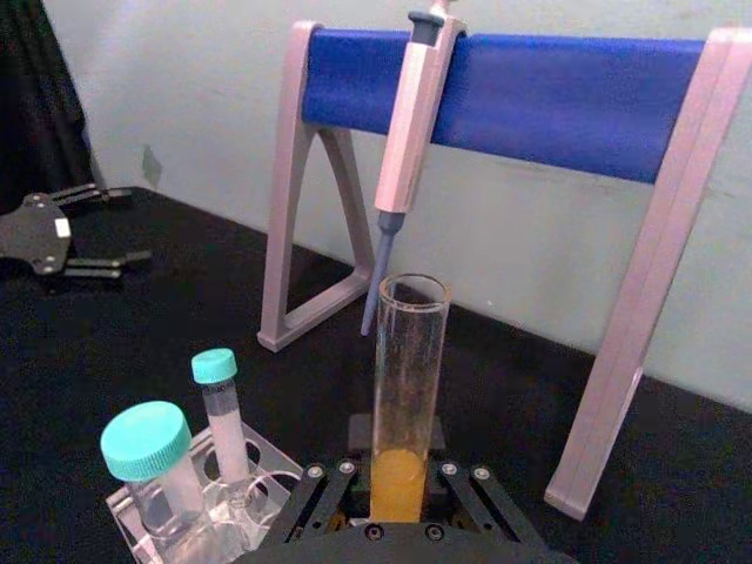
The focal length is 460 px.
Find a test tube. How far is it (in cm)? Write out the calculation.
Pixel: (410, 376)
Opposite edges: (374, 395), (436, 400)
Span in the image = √((436 - 374)² + (400 - 395)²) = 62 px
Actual span ≈ 1.7 cm
Distance = focal length · actual span / span in the image = 460 · 1.7 / 62 = 12.6 cm
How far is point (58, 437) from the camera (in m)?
0.349
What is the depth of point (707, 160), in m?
0.216
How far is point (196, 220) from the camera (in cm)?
71.0
